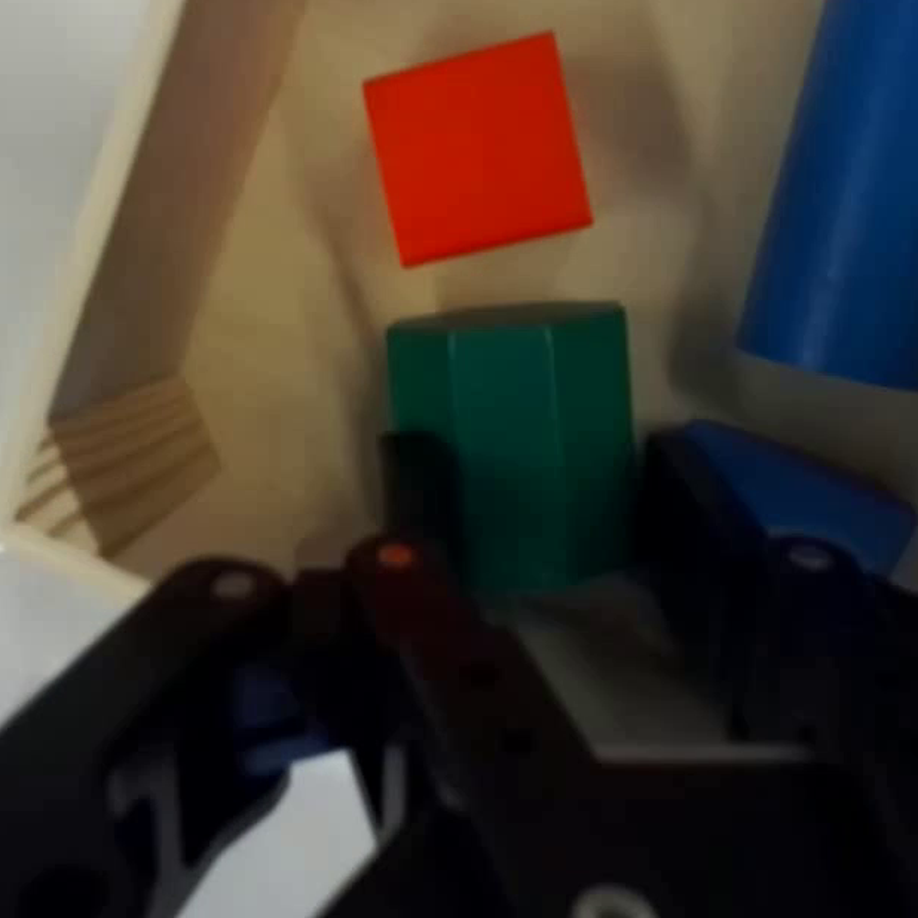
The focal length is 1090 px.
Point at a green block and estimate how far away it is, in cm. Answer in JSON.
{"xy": [520, 444], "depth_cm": 16.3}
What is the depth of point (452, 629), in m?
0.105
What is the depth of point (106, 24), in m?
0.211
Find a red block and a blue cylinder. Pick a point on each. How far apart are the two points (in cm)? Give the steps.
Red block: at (479, 152), depth ≈ 17.2 cm
Blue cylinder: at (893, 167), depth ≈ 17.5 cm
Offset across the image ≈ 6.7 cm
Depth offset = 17.5 - 17.2 = 0.3 cm
Distance = √(offset across the image² + depth offset²) = √(6.7² + 0.3²) = 6.7 cm
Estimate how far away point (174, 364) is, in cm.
21.1
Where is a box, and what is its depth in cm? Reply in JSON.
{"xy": [167, 266], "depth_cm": 18.5}
